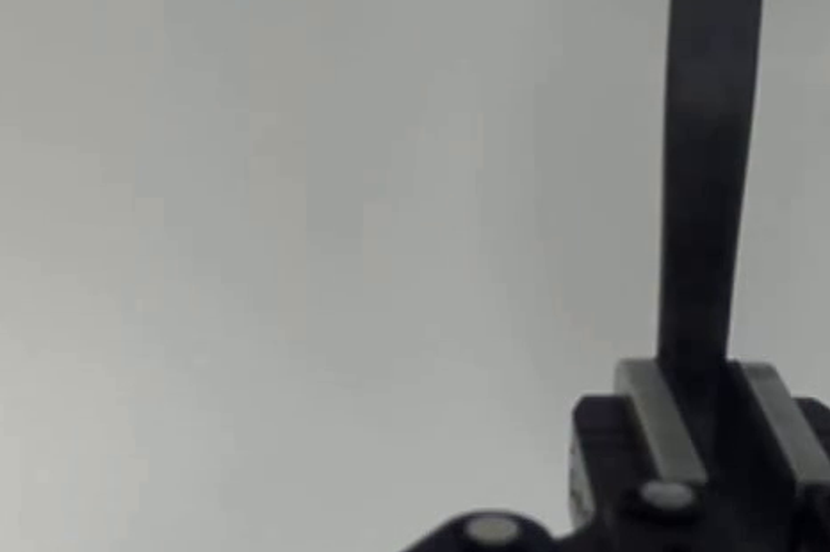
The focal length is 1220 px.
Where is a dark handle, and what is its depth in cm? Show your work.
Position in the image: (720, 15)
Edge pixels: (668, 33), (759, 39)
Apparent size = sqrt((759 - 668)^2 + (39 - 33)^2) = 91 px
Real size ≈ 1.1 cm
Depth = focal length * real size / apparent size = 1220 * 1.1 / 91 = 14.7 cm
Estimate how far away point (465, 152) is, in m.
0.233
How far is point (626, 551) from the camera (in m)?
0.112
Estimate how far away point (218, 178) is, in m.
0.244
